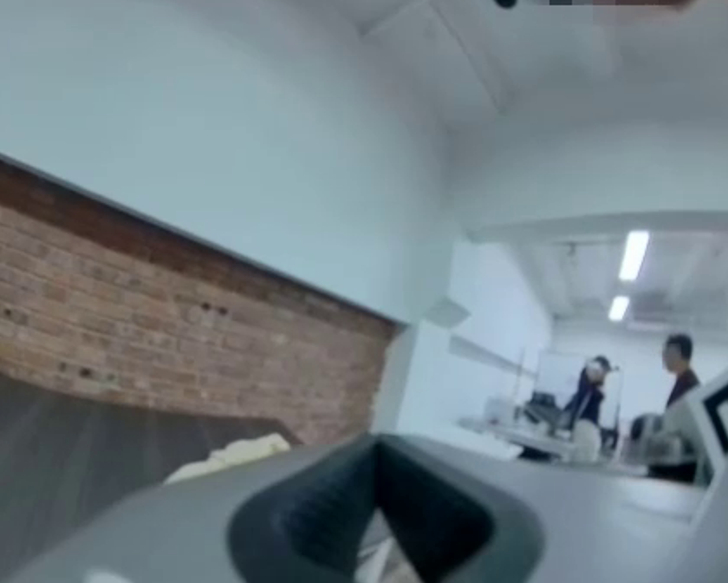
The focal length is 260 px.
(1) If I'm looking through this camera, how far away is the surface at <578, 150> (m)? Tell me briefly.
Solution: The surface at <578, 150> lies at roughly 1.23 metres from the camera.
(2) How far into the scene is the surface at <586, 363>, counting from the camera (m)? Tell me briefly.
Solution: The surface at <586, 363> is at a depth of 1.84 metres.
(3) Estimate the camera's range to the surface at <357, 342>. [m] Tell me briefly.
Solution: In camera coordinates, the surface at <357, 342> has a depth of 1.49 metres.
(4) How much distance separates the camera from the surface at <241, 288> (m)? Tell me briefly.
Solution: The surface at <241, 288> has a depth from the camera of 1.05 metres.
